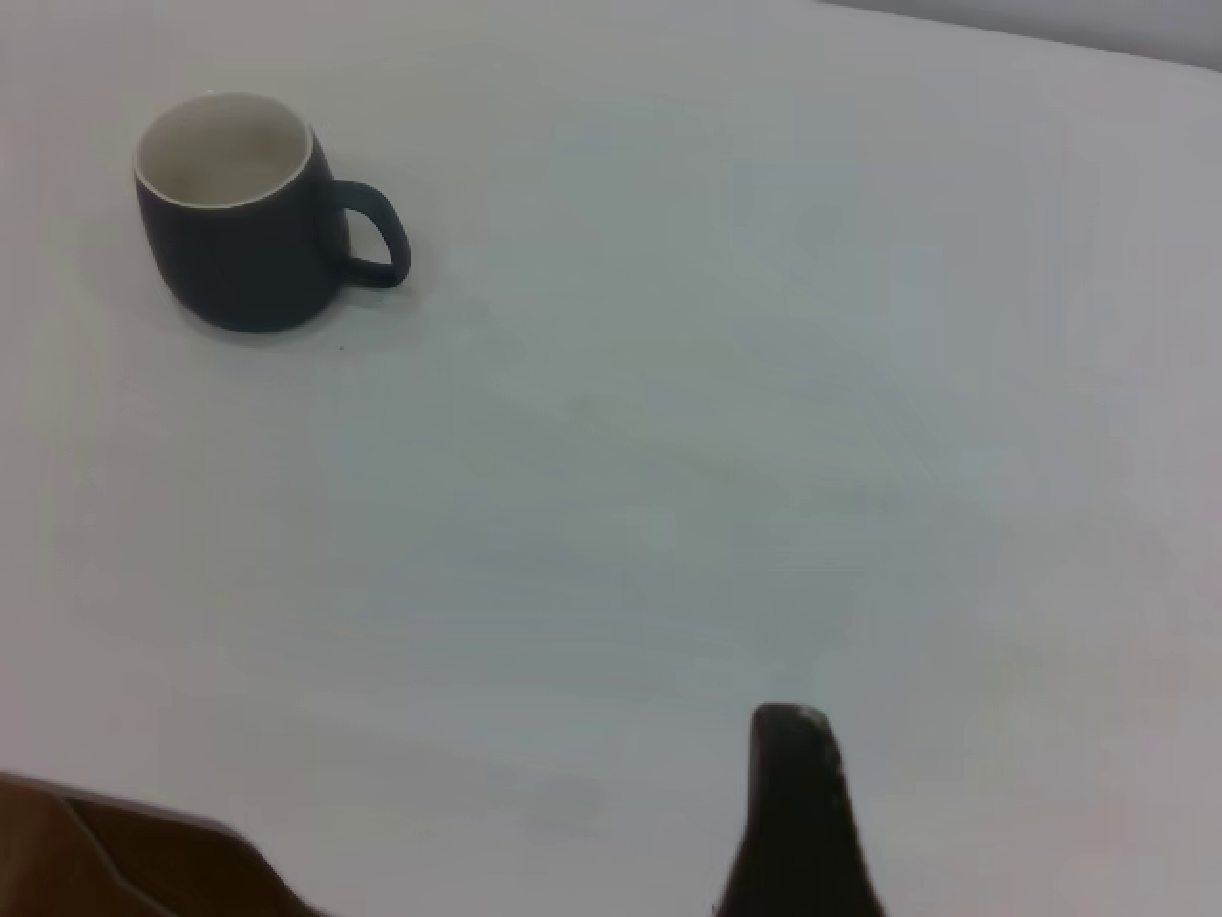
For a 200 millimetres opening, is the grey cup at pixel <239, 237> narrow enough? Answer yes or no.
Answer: yes
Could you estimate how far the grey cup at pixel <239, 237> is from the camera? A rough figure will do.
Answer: It's about 529 millimetres away.
